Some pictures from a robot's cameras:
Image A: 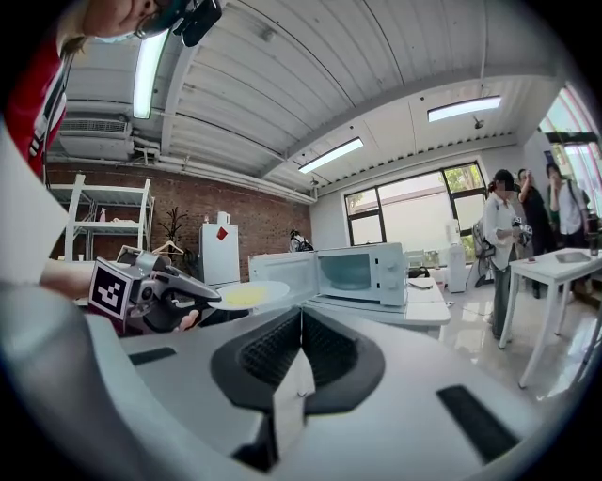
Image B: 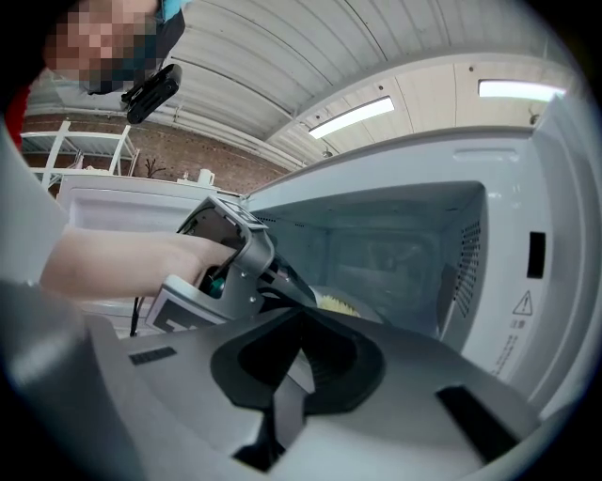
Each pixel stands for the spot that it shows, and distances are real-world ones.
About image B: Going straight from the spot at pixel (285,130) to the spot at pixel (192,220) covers 2.34 meters.
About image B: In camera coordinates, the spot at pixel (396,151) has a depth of 0.07 meters.
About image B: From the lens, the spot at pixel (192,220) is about 0.14 meters away.
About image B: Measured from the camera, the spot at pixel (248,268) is 0.12 meters away.
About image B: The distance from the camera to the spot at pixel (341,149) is 2.46 meters.
